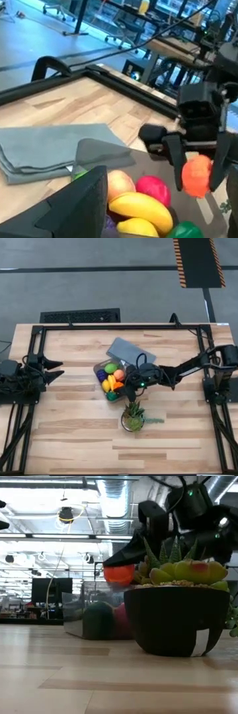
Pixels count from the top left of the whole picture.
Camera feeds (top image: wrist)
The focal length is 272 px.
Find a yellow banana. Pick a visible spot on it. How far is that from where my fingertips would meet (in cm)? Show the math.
Where the fingertips would meet: pixel (165, 176), depth ≈ 11.0 cm
Yellow banana: pixel (139, 209), depth ≈ 34.6 cm
Forward = object depth − fingertip depth = 34.6 − 11.0 = 23.6 cm
Right of the fingertips ≈ -1.1 cm
Down from the fingertips ≈ 8.5 cm
Distance = √(forward² + right² + down²) = √(23.6² + (-1.1)² + 8.5²) = 25.1 cm
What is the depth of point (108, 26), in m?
4.610
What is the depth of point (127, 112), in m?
0.723
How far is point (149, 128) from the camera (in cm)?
41.0
